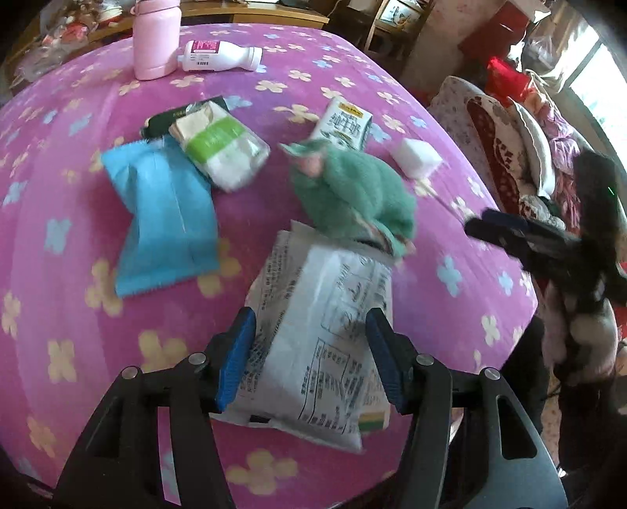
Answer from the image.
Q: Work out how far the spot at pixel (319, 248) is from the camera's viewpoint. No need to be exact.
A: 13 cm
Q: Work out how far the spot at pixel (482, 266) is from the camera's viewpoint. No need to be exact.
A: 24 cm
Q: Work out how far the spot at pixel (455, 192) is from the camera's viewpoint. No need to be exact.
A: 28 cm
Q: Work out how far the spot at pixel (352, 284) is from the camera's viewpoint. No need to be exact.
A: 13 cm
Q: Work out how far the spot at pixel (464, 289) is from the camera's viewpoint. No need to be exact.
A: 21 cm
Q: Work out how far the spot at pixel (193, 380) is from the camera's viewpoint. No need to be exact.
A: 6 cm
